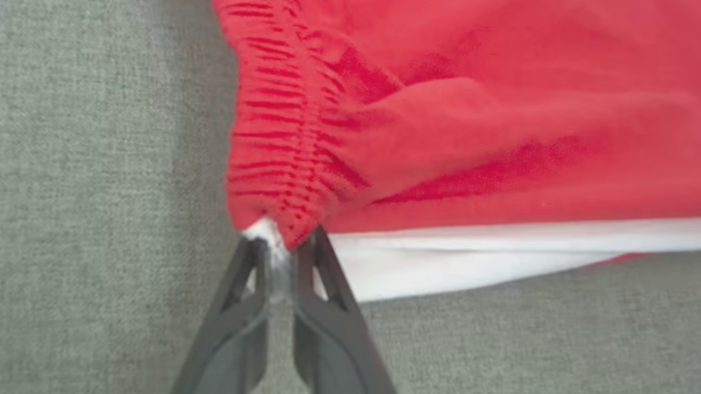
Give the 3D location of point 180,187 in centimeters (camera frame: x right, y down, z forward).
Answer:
(-4.1, -0.2, 11.7)

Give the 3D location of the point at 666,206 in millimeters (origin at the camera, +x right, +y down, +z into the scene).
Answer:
(96, 3, 169)

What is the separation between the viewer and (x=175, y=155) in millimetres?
118

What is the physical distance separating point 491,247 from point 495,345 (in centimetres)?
2.6

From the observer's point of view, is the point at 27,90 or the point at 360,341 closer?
the point at 360,341

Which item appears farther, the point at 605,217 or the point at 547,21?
the point at 547,21

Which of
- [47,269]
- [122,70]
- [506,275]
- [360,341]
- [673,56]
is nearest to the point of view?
[360,341]

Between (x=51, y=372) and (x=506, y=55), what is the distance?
0.158 metres

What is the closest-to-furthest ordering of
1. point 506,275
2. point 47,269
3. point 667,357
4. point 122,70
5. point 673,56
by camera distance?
point 47,269
point 122,70
point 506,275
point 667,357
point 673,56

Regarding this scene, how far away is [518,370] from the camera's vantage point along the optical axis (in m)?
0.141

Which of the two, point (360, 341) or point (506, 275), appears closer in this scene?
point (360, 341)

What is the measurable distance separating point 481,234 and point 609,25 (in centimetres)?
11.2

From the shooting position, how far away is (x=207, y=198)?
11.9cm

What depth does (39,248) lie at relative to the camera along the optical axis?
0.329ft

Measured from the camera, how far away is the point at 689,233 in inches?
6.83

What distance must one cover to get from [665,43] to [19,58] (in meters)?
0.225

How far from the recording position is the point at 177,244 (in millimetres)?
113

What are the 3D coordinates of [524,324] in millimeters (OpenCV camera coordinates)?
(46, 34, 145)

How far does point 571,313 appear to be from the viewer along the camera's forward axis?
0.153 metres

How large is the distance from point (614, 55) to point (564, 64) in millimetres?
26

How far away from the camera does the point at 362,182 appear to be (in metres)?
0.117

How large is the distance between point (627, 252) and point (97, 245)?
0.151 m

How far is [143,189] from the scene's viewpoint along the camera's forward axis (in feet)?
0.370
